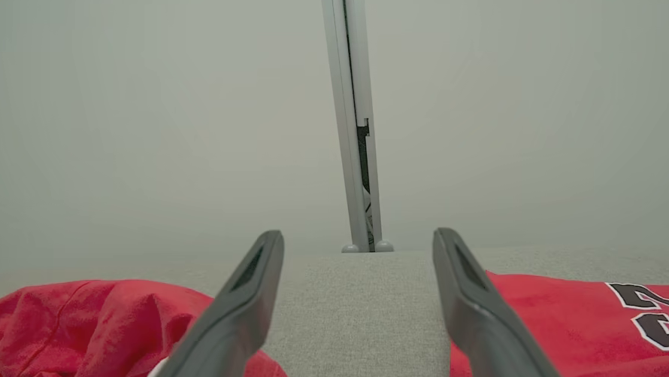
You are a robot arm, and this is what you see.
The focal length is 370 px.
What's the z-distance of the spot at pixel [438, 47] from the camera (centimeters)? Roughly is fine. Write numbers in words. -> Sixty-five centimetres
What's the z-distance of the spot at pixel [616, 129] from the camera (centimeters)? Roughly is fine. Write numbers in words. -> Sixty-four centimetres
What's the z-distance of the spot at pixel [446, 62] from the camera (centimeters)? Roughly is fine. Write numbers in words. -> Sixty-six centimetres
